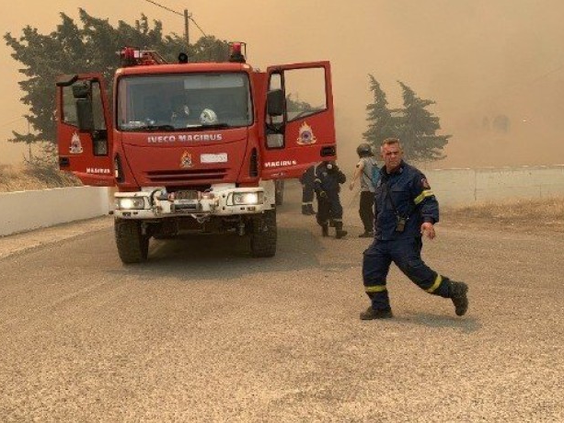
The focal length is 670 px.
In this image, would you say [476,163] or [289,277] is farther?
[476,163]

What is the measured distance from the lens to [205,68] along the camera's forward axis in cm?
935

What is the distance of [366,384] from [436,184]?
2055 centimetres

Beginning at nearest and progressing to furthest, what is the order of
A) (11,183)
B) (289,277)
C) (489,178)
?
(289,277) < (489,178) < (11,183)

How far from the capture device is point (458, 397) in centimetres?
381

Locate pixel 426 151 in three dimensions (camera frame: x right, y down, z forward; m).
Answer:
(14.47, -6.05, 68.10)

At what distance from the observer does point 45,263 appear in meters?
10.1

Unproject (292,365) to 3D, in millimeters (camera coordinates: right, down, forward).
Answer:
(66, 1025, 4479)

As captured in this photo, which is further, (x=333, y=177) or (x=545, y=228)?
(x=545, y=228)

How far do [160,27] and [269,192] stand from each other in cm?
3583

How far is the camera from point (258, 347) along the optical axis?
16.3 feet

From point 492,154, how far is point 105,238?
71437 mm

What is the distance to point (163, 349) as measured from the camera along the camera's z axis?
16.2 ft

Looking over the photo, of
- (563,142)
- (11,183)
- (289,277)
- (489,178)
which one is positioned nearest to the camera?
(289,277)

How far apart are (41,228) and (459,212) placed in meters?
11.8

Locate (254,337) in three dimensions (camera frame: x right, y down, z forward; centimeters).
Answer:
(-22, 99, 524)

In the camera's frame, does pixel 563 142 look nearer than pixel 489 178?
No

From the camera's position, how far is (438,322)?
18.6 ft

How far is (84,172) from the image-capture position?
9.72 metres

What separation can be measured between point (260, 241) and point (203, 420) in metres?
6.16

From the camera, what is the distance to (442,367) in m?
4.38

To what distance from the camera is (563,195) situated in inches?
912

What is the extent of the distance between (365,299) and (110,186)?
444 cm
